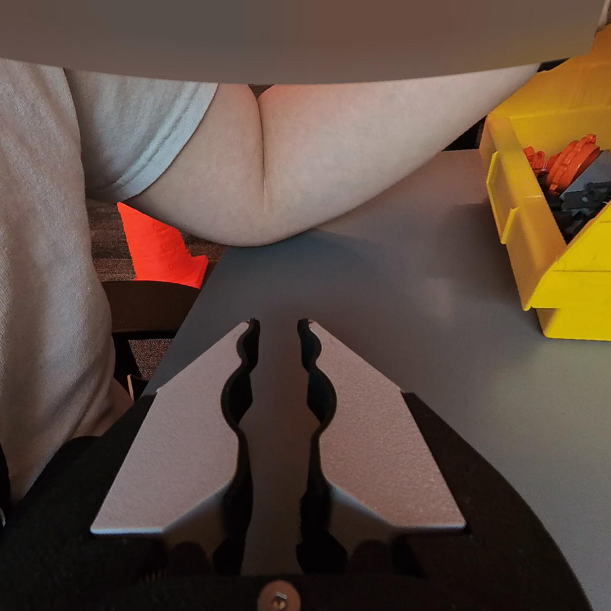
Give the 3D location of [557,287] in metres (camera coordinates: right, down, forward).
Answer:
(0.117, -0.006, 0.179)

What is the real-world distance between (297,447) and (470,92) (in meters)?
0.22

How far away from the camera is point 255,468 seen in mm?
168

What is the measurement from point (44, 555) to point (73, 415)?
16.8 cm

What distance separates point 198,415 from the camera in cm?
8.4

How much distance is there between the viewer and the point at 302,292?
0.27m

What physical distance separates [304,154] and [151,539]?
0.25 meters

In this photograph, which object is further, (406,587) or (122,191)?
(122,191)

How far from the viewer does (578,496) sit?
0.478 feet

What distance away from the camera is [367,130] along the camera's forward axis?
24.5cm

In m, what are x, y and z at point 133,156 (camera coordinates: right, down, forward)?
(-0.108, -0.090, 0.233)

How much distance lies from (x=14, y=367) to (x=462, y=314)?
247 millimetres

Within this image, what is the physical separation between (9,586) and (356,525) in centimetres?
5.8

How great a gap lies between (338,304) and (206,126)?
14.1 cm

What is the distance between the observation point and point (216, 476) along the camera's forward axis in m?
0.07

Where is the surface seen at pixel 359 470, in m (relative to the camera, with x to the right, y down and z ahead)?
(0.011, 0.034, 0.071)

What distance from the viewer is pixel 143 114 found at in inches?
8.74

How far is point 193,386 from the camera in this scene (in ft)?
0.31

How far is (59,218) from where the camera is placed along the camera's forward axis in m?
0.18
